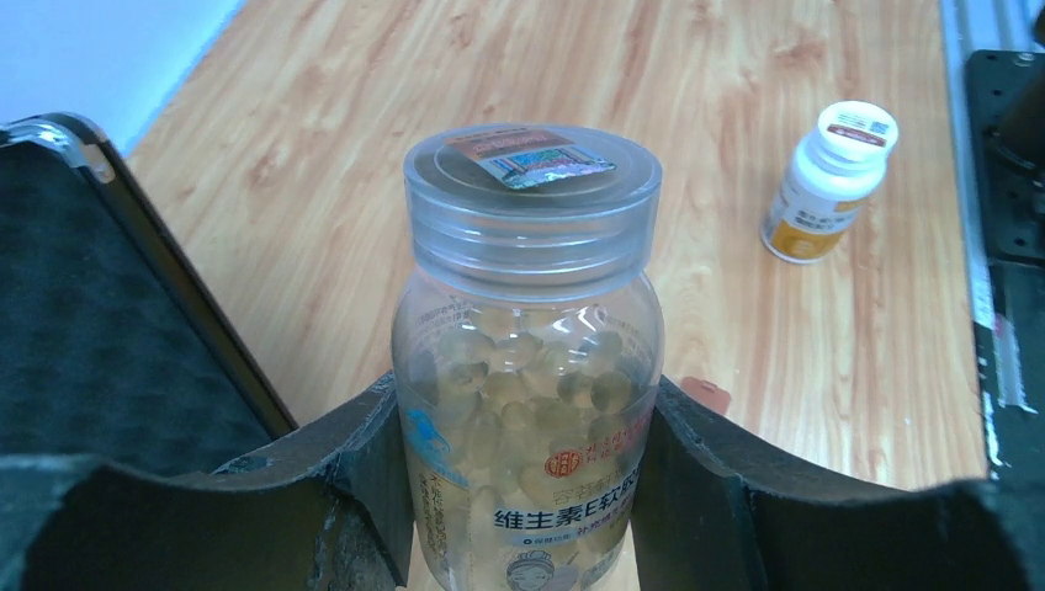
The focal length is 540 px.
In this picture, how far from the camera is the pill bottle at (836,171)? 29.4 cm
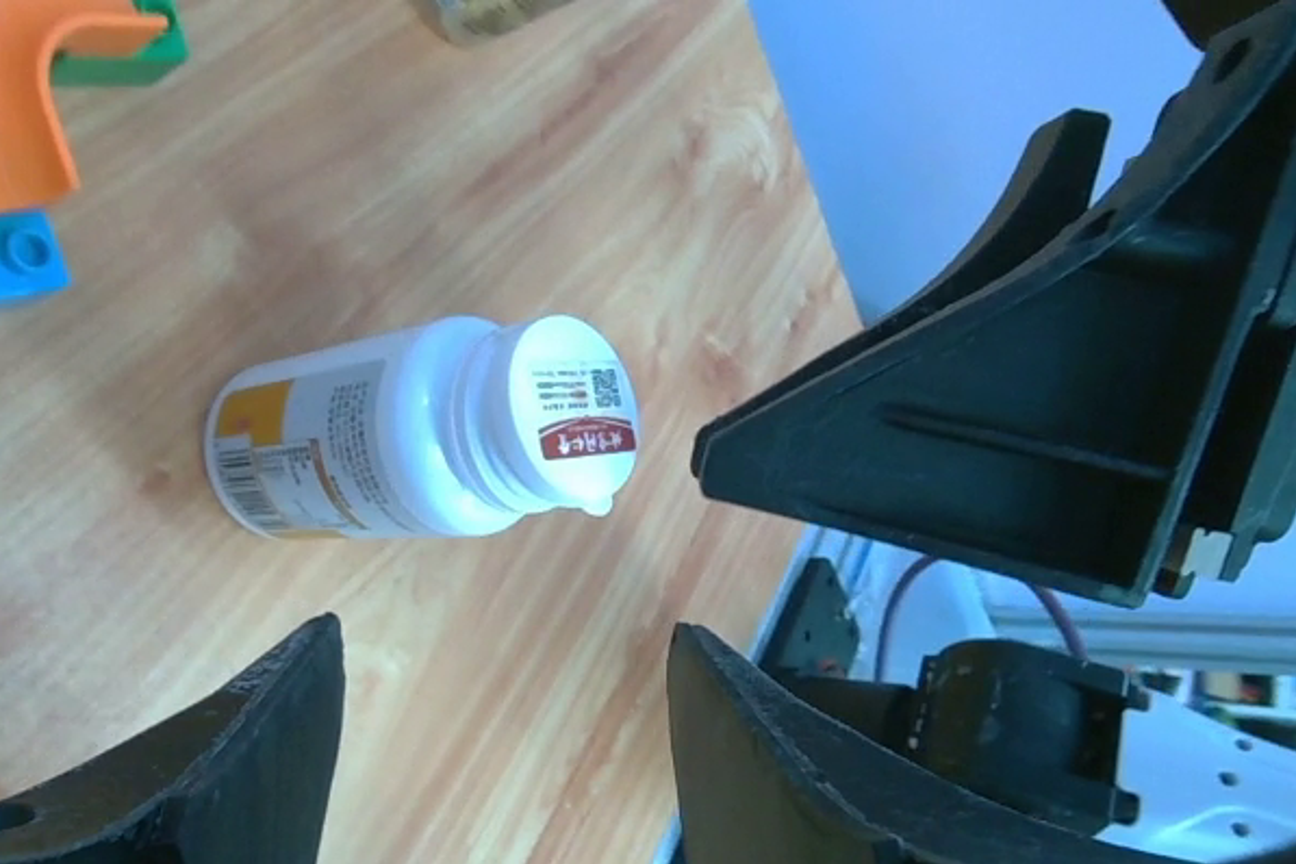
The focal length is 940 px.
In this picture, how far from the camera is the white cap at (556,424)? 18.8 cm
